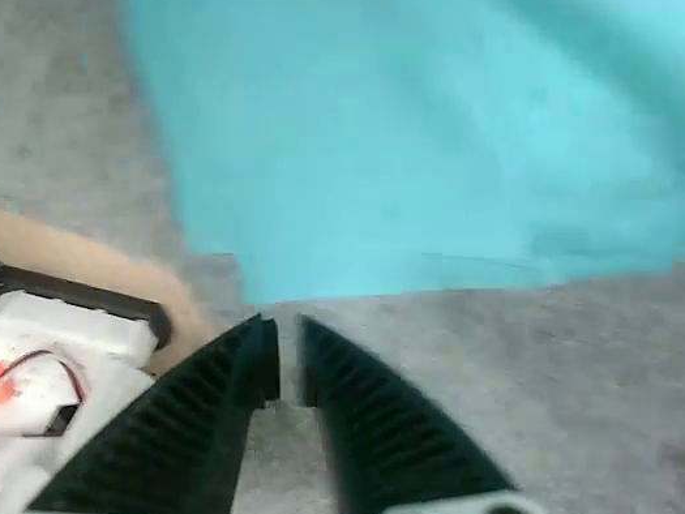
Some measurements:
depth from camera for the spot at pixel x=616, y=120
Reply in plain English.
The spot at pixel x=616, y=120 sits 15.9 centimetres from the camera.
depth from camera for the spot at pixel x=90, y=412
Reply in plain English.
The spot at pixel x=90, y=412 sits 19.7 centimetres from the camera.
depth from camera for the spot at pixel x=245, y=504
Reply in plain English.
The spot at pixel x=245, y=504 sits 26.2 centimetres from the camera.
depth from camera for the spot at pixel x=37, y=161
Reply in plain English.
The spot at pixel x=37, y=161 sits 17.9 centimetres from the camera.
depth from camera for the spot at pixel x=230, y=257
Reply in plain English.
The spot at pixel x=230, y=257 sits 19.2 centimetres from the camera.
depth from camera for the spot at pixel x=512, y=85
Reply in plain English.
The spot at pixel x=512, y=85 sits 15.6 centimetres from the camera.
